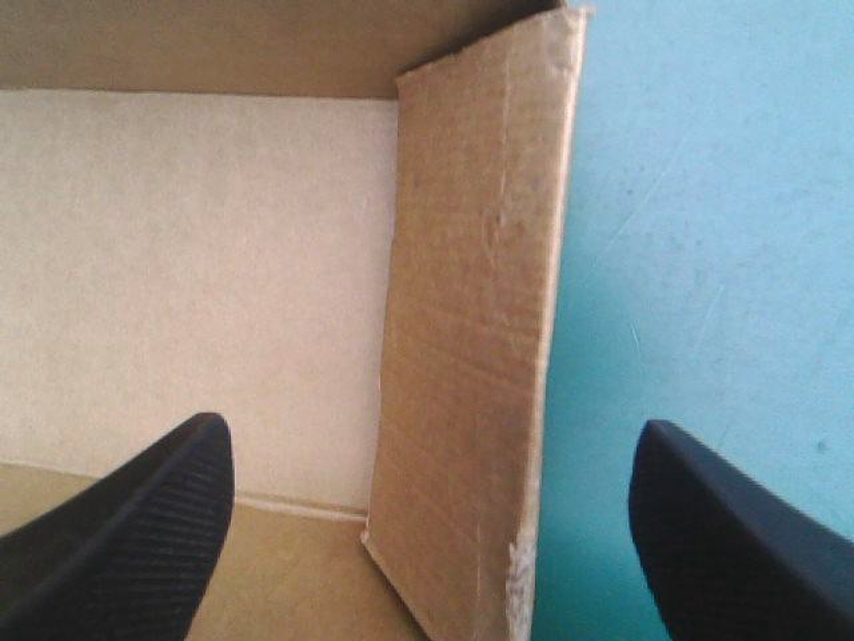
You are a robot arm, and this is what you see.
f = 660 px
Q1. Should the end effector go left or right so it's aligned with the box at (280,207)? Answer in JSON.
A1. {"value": "left"}

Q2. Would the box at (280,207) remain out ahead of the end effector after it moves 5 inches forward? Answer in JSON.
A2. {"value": true}

